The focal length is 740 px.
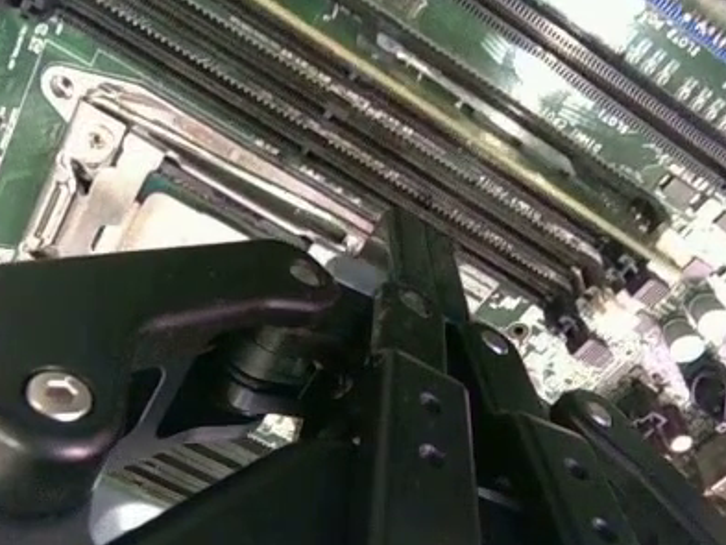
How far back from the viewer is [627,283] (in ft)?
0.548

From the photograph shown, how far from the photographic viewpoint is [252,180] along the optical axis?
0.175 m

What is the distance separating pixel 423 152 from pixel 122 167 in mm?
70

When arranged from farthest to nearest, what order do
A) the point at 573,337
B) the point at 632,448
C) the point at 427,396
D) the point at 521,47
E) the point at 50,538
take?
the point at 573,337, the point at 521,47, the point at 632,448, the point at 427,396, the point at 50,538

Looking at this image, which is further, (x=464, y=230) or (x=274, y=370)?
(x=464, y=230)

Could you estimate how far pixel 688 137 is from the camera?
15.3cm

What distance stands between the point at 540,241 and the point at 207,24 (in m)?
0.089

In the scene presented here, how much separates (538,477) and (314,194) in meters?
0.102

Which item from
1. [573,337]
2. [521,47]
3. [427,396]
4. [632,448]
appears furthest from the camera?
[573,337]

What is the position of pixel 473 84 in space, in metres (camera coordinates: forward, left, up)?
(0.157, -0.024, 0.040)

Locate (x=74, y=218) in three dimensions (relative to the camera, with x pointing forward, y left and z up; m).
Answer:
(0.179, 0.071, 0.013)

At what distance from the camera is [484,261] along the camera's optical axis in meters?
0.180

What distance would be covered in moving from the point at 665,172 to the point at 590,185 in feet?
0.062

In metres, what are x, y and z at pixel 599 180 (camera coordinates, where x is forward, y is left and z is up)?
(0.165, -0.053, 0.021)

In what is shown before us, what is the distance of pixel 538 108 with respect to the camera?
16.3 centimetres

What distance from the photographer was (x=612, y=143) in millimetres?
167

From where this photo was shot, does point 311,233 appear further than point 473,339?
Yes

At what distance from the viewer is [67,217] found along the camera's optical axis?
0.179 meters

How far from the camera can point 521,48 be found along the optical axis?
15.6cm

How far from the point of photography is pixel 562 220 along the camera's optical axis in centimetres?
17.2

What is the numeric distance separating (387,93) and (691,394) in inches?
4.19

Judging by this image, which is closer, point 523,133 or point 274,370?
point 274,370

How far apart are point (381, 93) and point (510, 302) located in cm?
6.5
